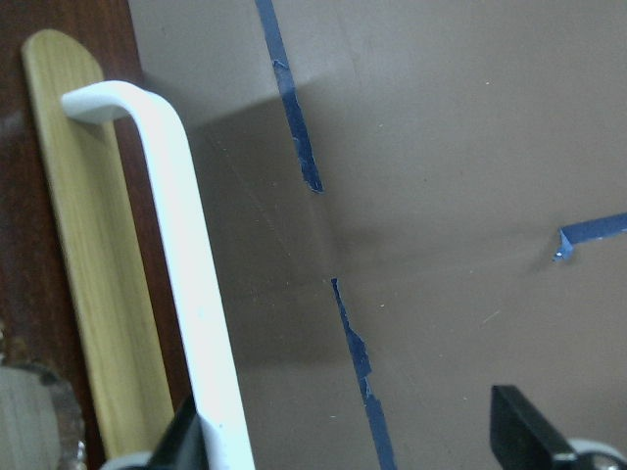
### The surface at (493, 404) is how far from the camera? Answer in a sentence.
From the viewpoint of this photo, the surface at (493, 404) is 14.3 cm away.

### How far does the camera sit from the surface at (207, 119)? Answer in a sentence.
The z-distance from the camera to the surface at (207, 119) is 29.5 cm.

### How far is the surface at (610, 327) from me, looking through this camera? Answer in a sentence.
Seen from the camera, the surface at (610, 327) lies at a depth of 22.4 cm.

